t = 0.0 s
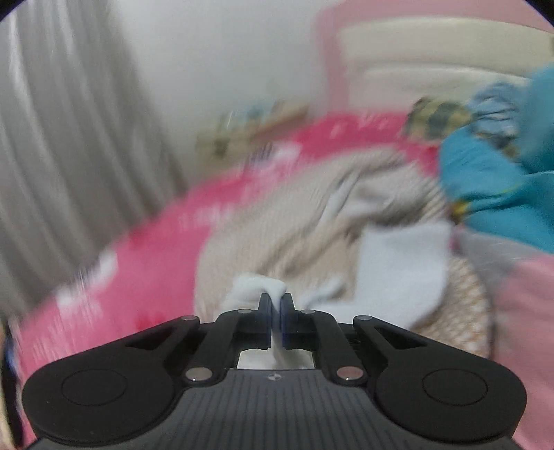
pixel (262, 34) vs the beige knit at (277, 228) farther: pixel (262, 34)
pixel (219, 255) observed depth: 17.0 inches
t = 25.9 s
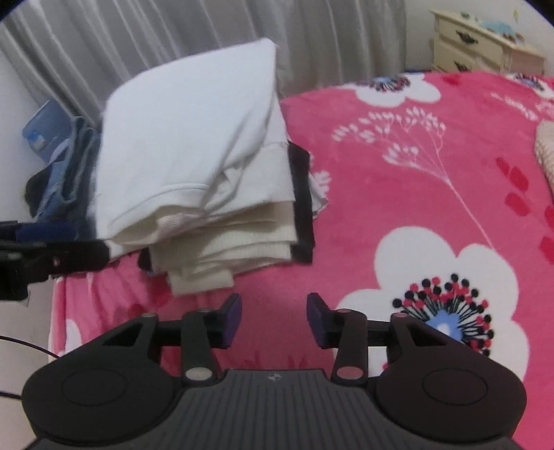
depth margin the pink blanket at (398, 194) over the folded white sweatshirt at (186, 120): 2.6 inches
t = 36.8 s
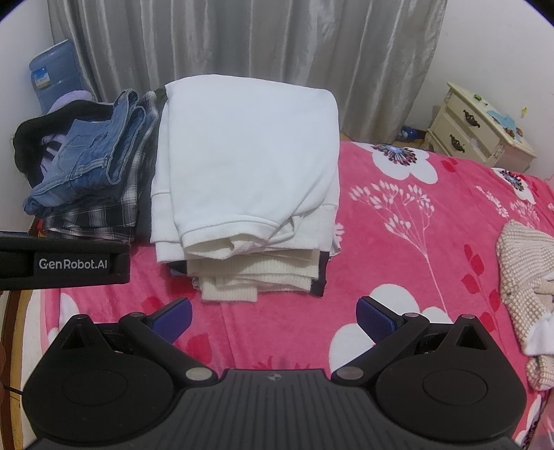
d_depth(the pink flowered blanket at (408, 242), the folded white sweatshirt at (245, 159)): 5.7 inches
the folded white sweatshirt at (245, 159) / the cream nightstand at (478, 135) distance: 53.3 inches
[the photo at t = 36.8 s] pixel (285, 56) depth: 41.9 inches
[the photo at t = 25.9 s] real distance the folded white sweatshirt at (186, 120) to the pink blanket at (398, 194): 10.6 inches
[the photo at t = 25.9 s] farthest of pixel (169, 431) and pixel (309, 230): pixel (309, 230)
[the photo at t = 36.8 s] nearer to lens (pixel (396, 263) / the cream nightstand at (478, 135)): pixel (396, 263)
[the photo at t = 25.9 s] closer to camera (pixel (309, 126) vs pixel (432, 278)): pixel (432, 278)
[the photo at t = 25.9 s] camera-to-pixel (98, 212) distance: 9.8 inches
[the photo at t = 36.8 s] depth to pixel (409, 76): 43.4 inches
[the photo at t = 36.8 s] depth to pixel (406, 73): 43.0 inches
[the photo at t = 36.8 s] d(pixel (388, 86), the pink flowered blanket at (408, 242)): 46.6 inches
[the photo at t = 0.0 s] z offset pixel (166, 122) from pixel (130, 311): 38.4 inches
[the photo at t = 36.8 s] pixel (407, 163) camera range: 22.3 inches
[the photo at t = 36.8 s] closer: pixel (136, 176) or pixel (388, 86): pixel (136, 176)
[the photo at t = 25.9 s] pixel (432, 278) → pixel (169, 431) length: 11.4 inches
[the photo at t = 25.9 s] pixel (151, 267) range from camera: 13.1 inches
